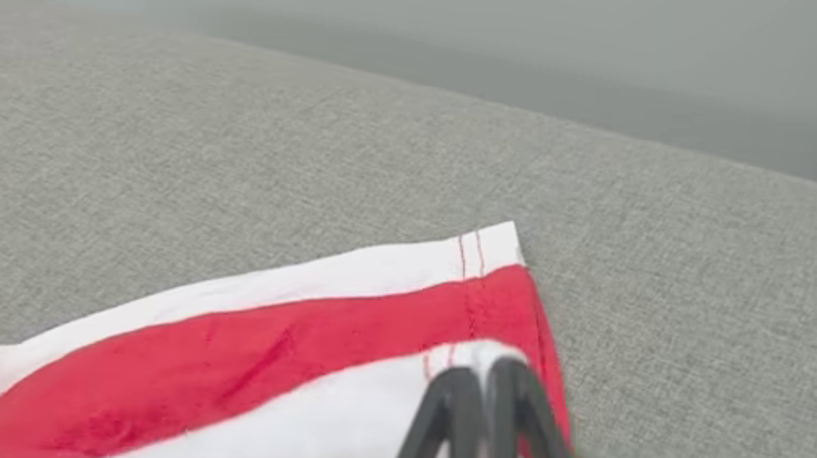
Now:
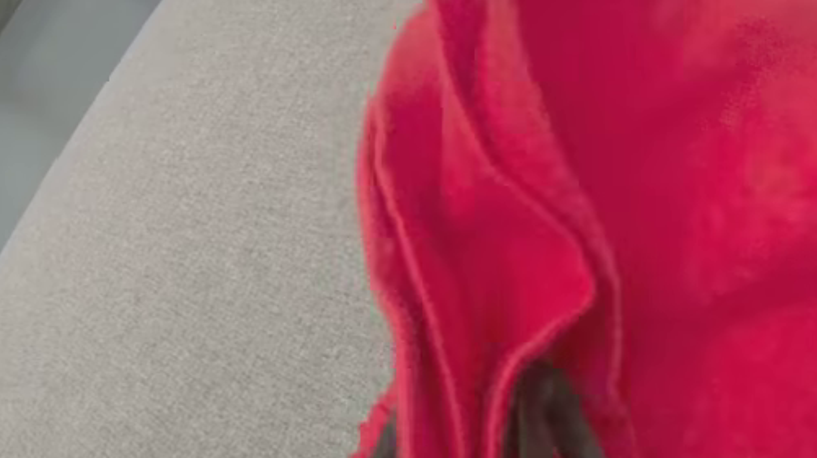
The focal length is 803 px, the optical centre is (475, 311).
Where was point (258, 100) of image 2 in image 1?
out of view
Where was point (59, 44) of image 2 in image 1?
out of view
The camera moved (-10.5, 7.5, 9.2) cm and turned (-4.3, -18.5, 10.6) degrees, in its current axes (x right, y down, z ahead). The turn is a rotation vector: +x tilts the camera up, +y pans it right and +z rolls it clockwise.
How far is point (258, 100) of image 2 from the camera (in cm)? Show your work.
Match in image 1: out of view, so can't triangulate
Depth by eye: about 31.4 cm
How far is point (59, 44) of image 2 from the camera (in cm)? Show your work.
Match in image 1: out of view, so can't triangulate
Depth by eye: about 167.7 cm
